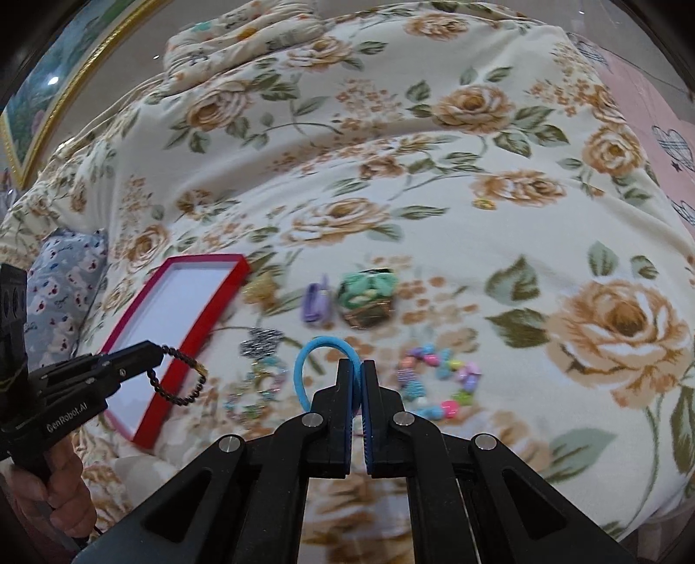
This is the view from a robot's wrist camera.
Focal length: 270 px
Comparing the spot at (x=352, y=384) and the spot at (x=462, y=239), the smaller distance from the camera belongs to the spot at (x=352, y=384).
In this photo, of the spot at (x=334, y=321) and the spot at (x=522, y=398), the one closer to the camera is the spot at (x=522, y=398).
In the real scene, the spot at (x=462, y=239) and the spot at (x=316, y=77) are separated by 19 in, point to point.
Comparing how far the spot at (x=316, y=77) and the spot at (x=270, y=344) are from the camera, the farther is the spot at (x=316, y=77).
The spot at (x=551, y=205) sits 11 in from the camera.
